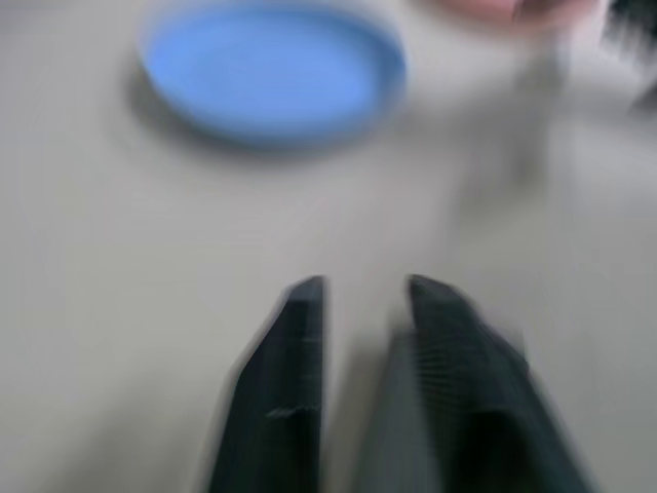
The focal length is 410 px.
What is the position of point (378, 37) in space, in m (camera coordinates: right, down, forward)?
(0.042, -0.176, 0.334)

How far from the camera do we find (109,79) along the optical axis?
0.295 meters

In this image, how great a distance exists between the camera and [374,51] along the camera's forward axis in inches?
13.06

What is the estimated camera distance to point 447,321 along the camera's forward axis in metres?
0.073

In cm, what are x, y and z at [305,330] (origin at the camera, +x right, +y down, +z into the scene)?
(-0.4, 1.5, 7.1)

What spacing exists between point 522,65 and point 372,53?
0.156 m

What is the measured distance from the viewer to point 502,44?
1.318 ft

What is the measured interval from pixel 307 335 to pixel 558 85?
0.400 metres

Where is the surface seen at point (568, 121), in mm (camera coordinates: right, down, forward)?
(200, -106, 332)

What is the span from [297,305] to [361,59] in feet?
1.009

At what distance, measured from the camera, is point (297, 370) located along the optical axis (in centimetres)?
6.5

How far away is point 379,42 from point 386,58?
2.1 centimetres

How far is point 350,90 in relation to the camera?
0.310m

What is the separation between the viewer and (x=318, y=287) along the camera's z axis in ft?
0.288

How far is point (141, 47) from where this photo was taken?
32.4 cm

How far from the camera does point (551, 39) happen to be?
0.418m
